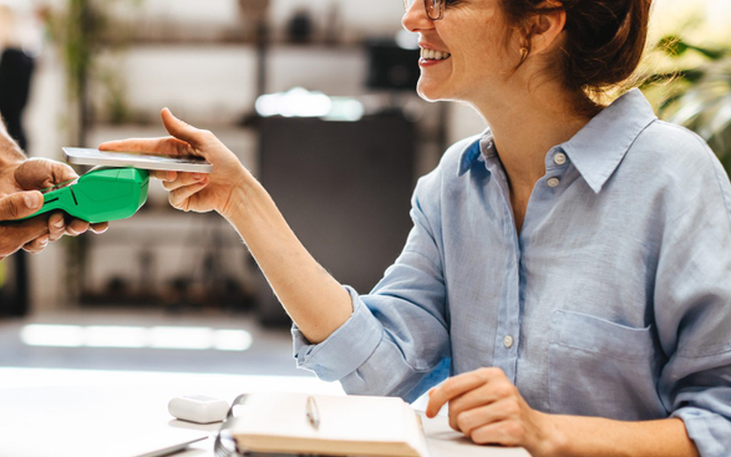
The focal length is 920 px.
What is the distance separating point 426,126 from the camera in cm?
695

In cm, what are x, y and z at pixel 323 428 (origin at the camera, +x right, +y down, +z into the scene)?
(-4, 21, 97)

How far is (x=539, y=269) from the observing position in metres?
1.35

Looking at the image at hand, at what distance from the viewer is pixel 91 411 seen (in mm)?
1134

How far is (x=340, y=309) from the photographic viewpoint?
4.45 feet

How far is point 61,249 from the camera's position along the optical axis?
21.7ft

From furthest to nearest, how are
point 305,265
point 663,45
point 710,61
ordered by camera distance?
point 710,61 > point 663,45 > point 305,265

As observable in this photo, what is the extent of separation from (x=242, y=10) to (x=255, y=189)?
5.65 meters

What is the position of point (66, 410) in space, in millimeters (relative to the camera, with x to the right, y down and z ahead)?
(-370, 226, 1126)

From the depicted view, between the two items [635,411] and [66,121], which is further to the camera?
[66,121]

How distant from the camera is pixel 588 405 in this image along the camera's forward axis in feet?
4.18

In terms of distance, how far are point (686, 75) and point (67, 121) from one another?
5063 millimetres

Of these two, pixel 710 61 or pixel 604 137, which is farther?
pixel 710 61

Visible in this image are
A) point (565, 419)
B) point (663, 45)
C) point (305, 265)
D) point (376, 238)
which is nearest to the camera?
point (565, 419)

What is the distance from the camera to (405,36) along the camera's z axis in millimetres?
6654

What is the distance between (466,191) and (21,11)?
5094mm

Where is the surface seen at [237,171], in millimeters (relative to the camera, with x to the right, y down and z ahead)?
(-197, -88, 1396)

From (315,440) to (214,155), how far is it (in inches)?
23.0

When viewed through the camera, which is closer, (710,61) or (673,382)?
(673,382)

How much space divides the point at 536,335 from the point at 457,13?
1.64 ft

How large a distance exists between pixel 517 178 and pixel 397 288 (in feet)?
0.83

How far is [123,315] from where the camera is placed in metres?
6.31

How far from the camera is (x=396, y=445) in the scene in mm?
935
